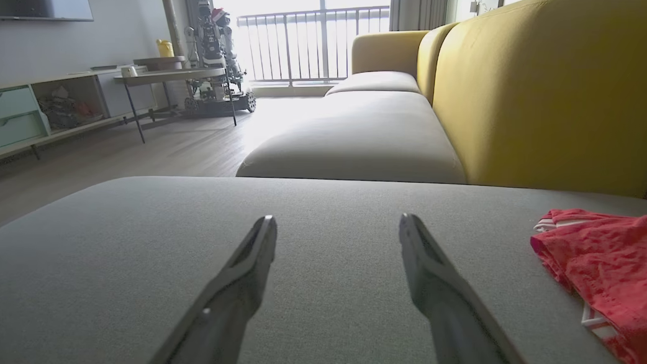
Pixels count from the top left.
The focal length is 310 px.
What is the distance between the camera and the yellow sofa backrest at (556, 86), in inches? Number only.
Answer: 20.5
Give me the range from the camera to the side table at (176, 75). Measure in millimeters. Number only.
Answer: 2476
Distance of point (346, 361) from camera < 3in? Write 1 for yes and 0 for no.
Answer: 0
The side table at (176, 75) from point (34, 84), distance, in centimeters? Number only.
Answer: 90.3
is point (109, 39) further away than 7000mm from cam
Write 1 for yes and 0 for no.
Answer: 0
